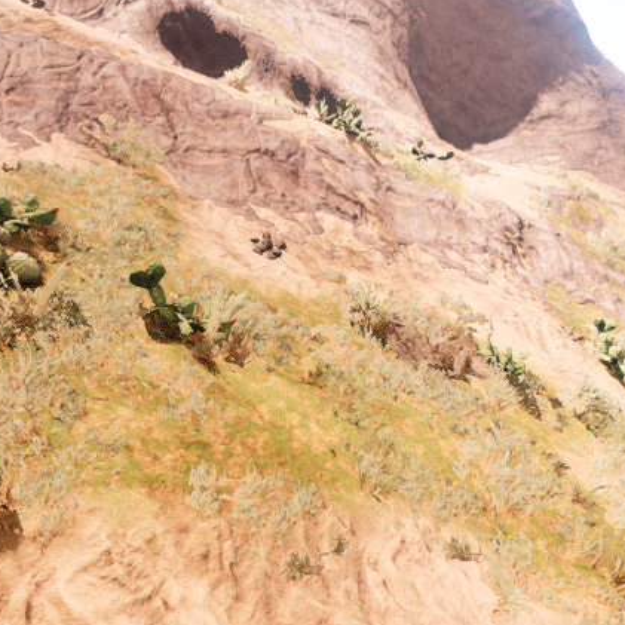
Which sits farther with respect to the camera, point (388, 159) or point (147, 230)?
point (388, 159)

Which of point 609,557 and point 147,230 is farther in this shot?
point 147,230

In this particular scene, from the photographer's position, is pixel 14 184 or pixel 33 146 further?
pixel 33 146

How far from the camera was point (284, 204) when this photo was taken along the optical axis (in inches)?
244

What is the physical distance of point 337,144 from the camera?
727cm

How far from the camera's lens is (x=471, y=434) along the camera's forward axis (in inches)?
147

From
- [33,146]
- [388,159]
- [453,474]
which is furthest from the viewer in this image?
[388,159]

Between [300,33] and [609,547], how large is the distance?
11.3 meters

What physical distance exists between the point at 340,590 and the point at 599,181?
15.2 m

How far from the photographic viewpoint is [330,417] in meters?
3.24

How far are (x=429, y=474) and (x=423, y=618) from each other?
35.5 inches

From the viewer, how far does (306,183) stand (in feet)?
21.5

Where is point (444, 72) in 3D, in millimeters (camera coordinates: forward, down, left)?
(14445, -7389, -4055)

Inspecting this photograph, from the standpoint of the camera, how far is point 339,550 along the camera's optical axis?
222cm

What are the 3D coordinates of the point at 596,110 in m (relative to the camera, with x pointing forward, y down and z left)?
(16.03, -6.86, -9.62)

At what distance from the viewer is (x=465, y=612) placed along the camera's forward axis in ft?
7.21

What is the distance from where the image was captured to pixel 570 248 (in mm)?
8898

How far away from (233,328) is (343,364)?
3.10 ft

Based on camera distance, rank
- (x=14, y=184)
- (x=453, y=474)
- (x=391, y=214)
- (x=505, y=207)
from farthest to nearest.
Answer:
(x=505, y=207)
(x=391, y=214)
(x=14, y=184)
(x=453, y=474)

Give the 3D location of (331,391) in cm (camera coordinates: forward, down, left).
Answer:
(359, 59, -15)

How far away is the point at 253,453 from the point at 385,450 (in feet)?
2.93

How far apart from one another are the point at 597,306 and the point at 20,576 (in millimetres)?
8921

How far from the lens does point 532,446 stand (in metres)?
3.97
